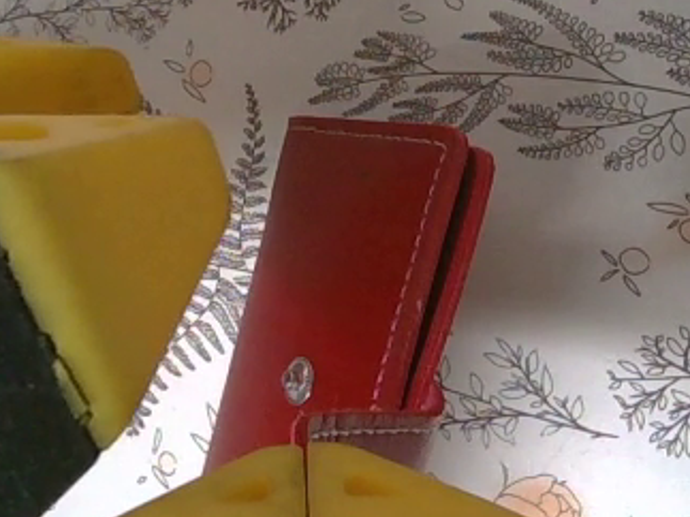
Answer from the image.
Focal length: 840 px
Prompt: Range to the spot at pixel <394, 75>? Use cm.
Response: 19.9 centimetres

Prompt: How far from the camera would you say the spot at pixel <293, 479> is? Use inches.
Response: 3.3 inches

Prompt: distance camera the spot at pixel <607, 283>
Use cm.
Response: 17.8 centimetres

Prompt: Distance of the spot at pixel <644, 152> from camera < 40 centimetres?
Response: yes

